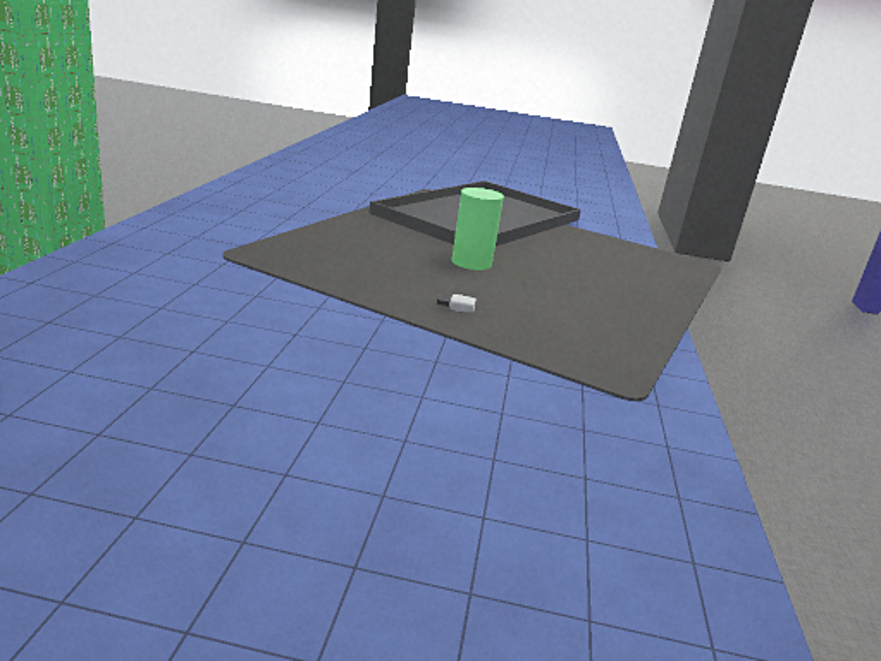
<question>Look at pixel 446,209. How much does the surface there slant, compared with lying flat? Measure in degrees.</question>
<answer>Around 0°</answer>
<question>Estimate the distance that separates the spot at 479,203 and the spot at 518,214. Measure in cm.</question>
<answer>Around 24.3 centimetres</answer>
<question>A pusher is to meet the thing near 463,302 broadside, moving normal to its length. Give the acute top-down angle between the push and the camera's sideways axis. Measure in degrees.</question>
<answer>Around 83°</answer>
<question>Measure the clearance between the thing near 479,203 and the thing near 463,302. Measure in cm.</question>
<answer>Around 9.6 centimetres</answer>
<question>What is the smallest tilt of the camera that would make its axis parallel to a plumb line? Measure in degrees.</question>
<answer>Around 65°</answer>
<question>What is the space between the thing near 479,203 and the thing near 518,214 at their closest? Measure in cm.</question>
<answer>Around 1.3 centimetres</answer>
